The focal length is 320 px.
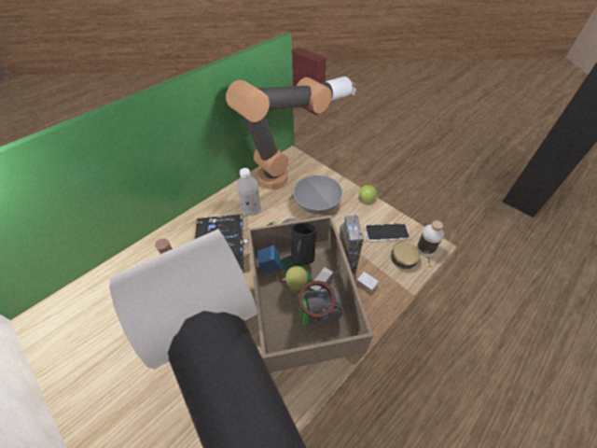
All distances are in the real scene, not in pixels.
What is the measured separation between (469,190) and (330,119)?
1.203 metres

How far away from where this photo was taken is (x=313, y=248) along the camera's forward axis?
94.0cm

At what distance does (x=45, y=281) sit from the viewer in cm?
92.9

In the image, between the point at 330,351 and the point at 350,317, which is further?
the point at 350,317

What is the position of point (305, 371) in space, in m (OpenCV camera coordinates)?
(0.018, 0.374, 0.819)

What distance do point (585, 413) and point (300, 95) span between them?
1.662 m

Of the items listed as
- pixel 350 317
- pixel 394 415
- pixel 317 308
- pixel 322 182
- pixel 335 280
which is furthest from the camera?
pixel 394 415

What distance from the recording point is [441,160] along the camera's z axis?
2309 mm

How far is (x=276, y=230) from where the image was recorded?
3.227ft

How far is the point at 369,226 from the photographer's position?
3.630 ft

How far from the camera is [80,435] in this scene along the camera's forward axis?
740 mm

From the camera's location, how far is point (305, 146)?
7.997 feet

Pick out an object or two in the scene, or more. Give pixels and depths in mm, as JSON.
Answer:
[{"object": "bowl", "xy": [317, 193], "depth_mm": 1210}, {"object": "phone", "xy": [386, 232], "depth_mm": 1087}, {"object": "jar", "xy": [320, 305], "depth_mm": 842}]

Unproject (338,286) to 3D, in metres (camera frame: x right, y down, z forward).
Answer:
(0.119, 0.186, 0.969)

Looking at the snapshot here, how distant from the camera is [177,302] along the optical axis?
23.2 cm

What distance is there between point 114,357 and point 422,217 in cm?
171.1

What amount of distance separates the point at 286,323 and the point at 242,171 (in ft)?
1.608

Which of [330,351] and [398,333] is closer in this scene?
[330,351]
